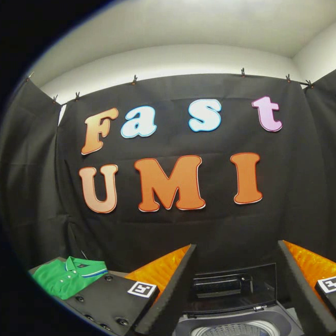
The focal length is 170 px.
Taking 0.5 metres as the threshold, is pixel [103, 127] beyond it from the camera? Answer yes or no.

Yes

